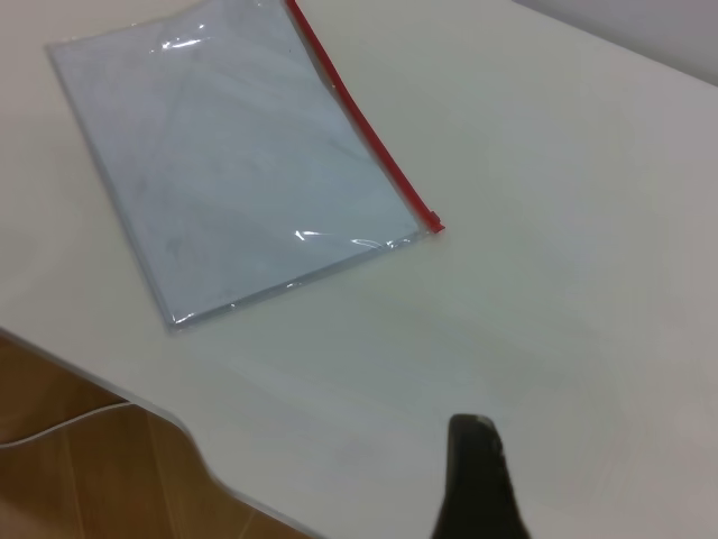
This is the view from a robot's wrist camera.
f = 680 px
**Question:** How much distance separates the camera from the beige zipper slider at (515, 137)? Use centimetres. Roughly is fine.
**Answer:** I can't spot any beige zipper slider.

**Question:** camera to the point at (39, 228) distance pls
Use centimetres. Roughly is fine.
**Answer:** 53 centimeters.

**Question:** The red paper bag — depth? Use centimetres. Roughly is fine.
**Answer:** I can't find the red paper bag in this picture.

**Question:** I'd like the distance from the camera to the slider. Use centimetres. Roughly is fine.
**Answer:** 58 centimeters.

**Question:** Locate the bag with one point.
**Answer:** (236, 168)

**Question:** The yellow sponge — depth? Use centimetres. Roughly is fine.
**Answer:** I don't see any yellow sponge in this image.

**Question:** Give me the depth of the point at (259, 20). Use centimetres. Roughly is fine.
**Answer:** 68 centimeters.

